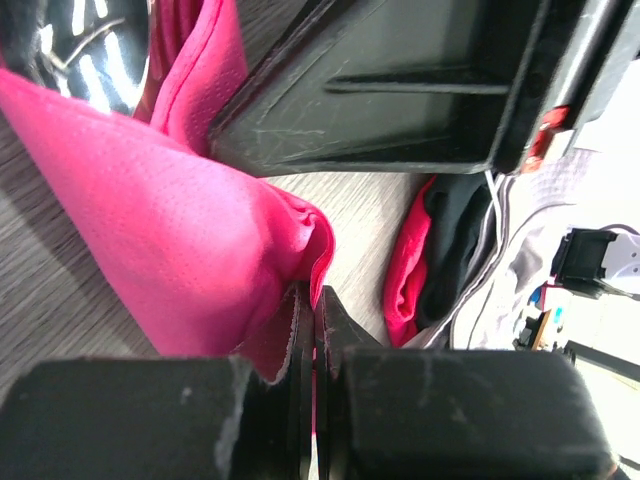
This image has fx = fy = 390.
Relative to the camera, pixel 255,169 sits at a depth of 10.6 centimeters.
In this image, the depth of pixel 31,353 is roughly 9.7 centimeters.
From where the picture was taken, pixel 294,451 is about 6.4 centimeters away.
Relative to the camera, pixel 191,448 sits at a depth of 2.9 centimeters.
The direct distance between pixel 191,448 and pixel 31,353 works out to 9.3 centimeters.
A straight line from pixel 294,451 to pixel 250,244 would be 5.5 centimeters long.
